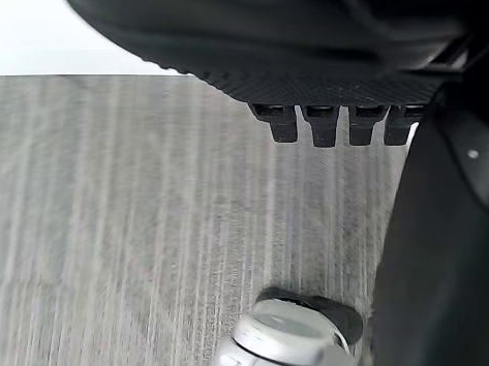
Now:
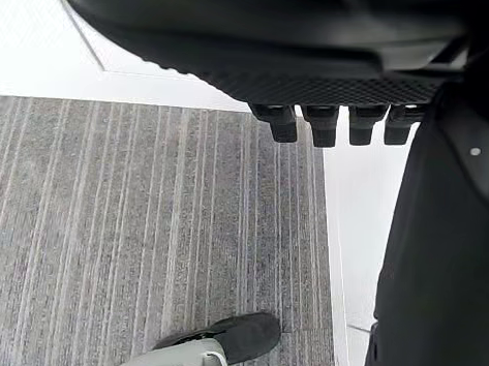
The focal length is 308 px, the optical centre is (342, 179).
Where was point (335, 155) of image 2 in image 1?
hidden
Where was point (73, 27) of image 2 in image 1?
hidden
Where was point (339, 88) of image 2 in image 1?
on the gripper
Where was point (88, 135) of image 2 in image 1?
[196, 109]
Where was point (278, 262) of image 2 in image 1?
[363, 230]
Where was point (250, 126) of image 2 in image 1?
hidden
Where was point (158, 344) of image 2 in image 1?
[261, 294]
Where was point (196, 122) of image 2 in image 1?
hidden
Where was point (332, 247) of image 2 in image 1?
hidden
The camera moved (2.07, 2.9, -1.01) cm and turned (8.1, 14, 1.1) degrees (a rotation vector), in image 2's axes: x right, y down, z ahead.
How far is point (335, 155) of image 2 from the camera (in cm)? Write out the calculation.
In image 1: hidden, so can't triangulate
Depth ≈ 58.1 cm
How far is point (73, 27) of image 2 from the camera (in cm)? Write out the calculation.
In image 1: hidden, so can't triangulate
Depth ≈ 44.5 cm
